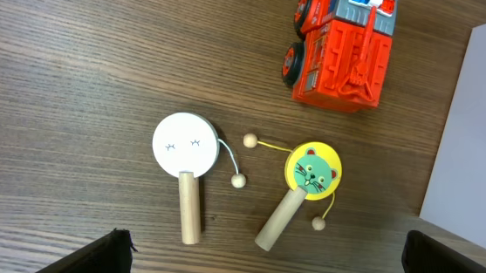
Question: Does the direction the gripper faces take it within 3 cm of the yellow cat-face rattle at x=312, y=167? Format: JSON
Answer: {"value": false}

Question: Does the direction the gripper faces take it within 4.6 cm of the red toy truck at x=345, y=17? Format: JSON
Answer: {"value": false}

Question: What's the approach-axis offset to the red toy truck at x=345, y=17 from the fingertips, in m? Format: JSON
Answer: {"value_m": 0.119}

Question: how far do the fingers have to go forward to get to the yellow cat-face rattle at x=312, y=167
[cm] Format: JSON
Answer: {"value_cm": 13.7}

